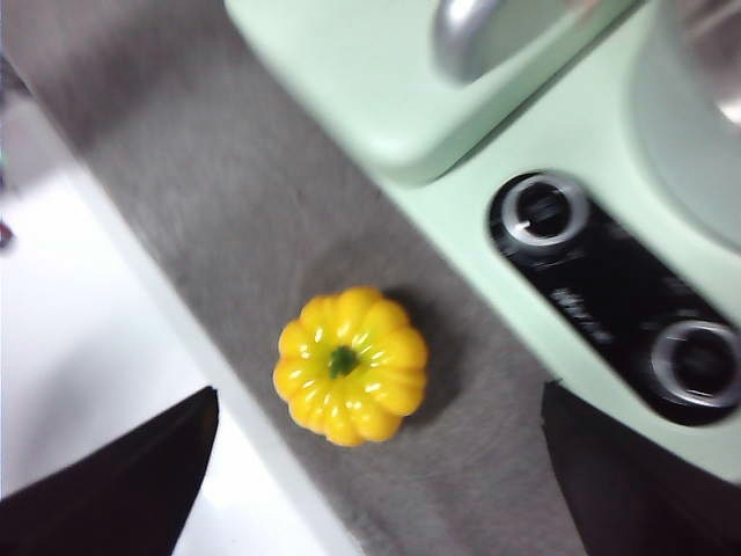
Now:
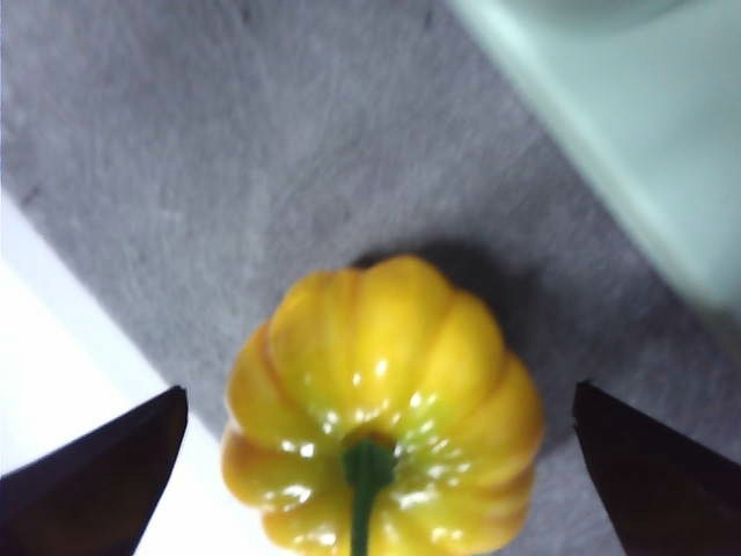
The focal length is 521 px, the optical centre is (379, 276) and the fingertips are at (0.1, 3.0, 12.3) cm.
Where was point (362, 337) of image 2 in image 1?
[339, 311]
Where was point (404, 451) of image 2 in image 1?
[355, 353]
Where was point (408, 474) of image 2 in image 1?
[357, 364]
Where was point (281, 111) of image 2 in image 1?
[312, 235]
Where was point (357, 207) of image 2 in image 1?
[346, 275]
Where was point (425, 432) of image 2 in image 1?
[364, 344]
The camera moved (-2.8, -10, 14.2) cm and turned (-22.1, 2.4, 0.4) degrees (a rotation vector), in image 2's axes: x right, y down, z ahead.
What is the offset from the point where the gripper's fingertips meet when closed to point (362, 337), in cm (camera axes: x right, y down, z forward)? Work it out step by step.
In image 1: (339, 311)
Lens distortion: small
Without the rotation = (339, 311) rotated by (22.1, -2.4, -0.4) degrees = (314, 104)
Disparity in y = 104 - 337 = -233 px
Pixels from centre = 104 - 276 = -172 px
Depth = (focal length * move down - pixels from centre * move ahead) / disparity = (521 * (-10) - (-172) * 14.2) / (-233) = (-5210 - (-2442.4)) / (-233) = -2767.6 / (-233) = 11.9 cm
Right of the camera = (x - centre x) * depth / focal length = (362 - 379) * 11.9 / 521 = -0.4 cm
Down from the camera = (y - centre y) * depth / focal length = (337 - 276) * 11.9 / 521 = 1.4 cm
Offset = (right, down, depth) - fingertips = (-0.4, 1.4, 11.9) - (0.1, 3.0, 12.3) = (-0.5, -1.6, -0.4) cm
Is that point where the fingertips would close? maybe
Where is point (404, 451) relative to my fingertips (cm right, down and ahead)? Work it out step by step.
In image 1: (355, 353)
Lens distortion: small
Without the rotation = (355, 353) rotated by (22.1, -2.4, -0.4) degrees = (332, 149)
Disparity in y = 149 - 451 = -302 px
Pixels from centre = 149 - 276 = -127 px
Depth = (focal length * move down - pixels from centre * move ahead) / disparity = (521 * (-10) - (-127) * 14.2) / (-302) = (-5210 - (-1803.4)) / (-302) = -3406.6 / (-302) = 11.3 cm
Right of the camera = (x - centre x) * depth / focal length = (404 - 379) * 11.3 / 521 = 0.5 cm
Down from the camera = (y - centre y) * depth / focal length = (451 - 276) * 11.3 / 521 = 3.8 cm
Offset = (right, down, depth) - fingertips = (0.5, 3.8, 11.3) - (0.1, 3.0, 12.3) = (0.4, 0.8, -1.0) cm
Is that point where the fingertips would close? yes
